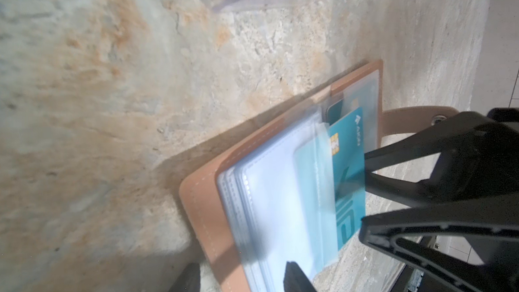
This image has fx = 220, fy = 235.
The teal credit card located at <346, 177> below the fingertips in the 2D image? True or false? False.
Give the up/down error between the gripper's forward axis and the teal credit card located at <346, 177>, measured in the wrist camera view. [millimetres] 8 mm up.
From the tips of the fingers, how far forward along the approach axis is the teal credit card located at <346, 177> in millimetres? 55 mm.
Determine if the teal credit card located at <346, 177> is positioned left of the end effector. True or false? False.
